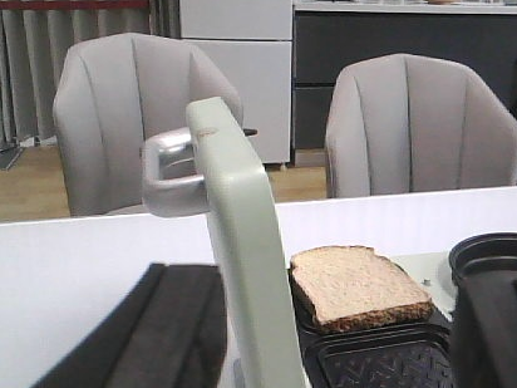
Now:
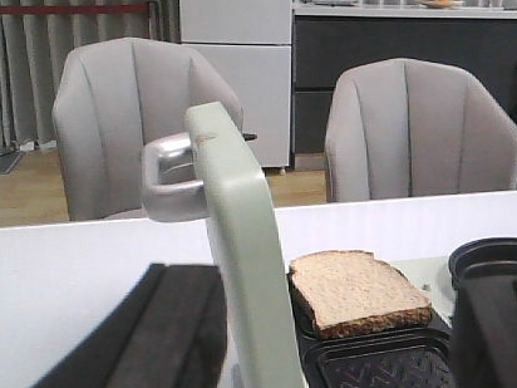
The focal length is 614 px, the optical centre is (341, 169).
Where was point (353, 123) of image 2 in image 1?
[353, 119]
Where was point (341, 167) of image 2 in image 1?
[342, 163]
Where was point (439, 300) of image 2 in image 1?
[440, 295]
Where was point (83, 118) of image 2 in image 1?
[83, 114]
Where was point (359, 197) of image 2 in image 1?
[360, 193]
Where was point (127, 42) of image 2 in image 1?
[127, 37]
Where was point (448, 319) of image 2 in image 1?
[448, 314]
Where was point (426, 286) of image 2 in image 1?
[426, 281]
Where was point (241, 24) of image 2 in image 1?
[241, 20]
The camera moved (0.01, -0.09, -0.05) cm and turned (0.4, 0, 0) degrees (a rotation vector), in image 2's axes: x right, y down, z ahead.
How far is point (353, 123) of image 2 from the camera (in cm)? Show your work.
In image 1: (353, 119)
Lens distortion: small
Without the rotation = (353, 119) rotated by (-0.4, 0, 0) degrees = (353, 123)
Parallax in x = 353 - 353 = 0 px, too small to triangulate
Depth by eye ~ 140.7 cm
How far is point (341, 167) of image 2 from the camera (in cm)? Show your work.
In image 1: (342, 163)
Lens distortion: small
Without the rotation = (342, 163) rotated by (-0.4, 0, 0) degrees = (342, 167)
Parallax in x = 342 - 341 = 1 px, too small to triangulate
Depth by eye ~ 136.2 cm
